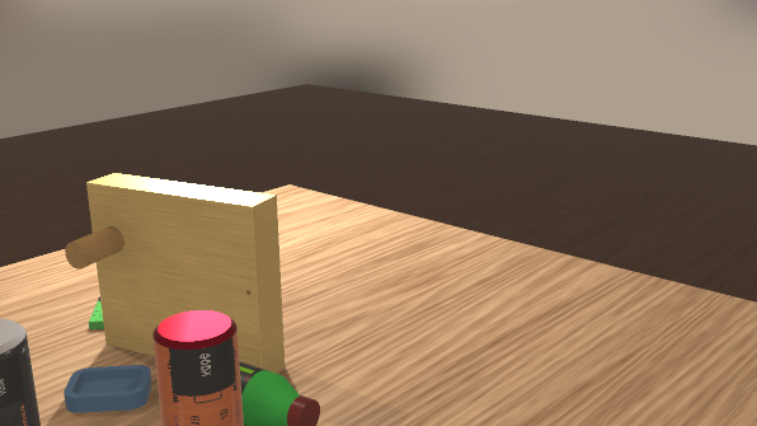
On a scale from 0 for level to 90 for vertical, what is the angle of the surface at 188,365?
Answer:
90 degrees
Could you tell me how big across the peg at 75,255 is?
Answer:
28 mm
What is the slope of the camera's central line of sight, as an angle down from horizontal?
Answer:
18 degrees
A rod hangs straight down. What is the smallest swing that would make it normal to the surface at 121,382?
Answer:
2 degrees
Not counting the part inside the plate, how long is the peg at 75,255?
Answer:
53 mm
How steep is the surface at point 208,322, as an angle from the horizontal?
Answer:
0 degrees
